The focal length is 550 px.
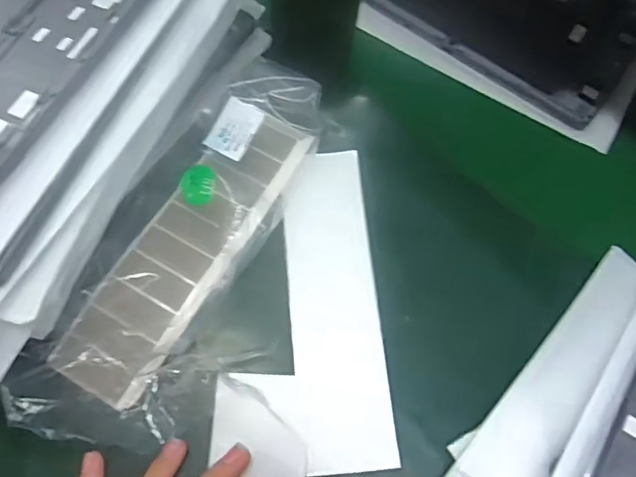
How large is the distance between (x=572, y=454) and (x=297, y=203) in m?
0.224

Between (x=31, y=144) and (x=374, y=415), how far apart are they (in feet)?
0.789

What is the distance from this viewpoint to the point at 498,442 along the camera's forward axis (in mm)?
319

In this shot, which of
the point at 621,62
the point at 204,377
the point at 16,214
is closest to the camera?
the point at 16,214

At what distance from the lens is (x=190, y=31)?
11.61 inches

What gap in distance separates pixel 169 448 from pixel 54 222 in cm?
14.2

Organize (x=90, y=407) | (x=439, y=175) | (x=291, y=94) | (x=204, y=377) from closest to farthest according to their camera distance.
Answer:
(x=90, y=407) < (x=204, y=377) < (x=291, y=94) < (x=439, y=175)

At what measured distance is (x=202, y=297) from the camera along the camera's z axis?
13.48 inches

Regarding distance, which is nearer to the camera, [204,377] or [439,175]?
[204,377]

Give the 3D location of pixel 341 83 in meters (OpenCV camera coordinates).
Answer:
(0.017, -0.113, 0.402)

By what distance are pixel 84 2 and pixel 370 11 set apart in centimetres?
22.0

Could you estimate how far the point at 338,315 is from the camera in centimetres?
35.4

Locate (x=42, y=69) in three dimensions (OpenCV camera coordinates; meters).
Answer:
(-0.141, -0.086, 0.277)

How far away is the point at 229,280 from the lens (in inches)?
13.77

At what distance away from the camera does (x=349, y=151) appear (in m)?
0.391

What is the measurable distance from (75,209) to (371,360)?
195mm

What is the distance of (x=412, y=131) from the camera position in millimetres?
408

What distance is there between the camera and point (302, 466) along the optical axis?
1.033 feet

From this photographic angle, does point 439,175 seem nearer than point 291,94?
No

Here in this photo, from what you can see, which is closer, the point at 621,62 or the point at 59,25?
the point at 59,25

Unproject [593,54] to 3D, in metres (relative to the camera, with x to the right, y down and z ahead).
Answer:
(0.225, -0.150, 0.455)

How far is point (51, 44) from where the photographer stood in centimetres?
28.6

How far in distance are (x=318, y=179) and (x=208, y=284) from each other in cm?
10.6
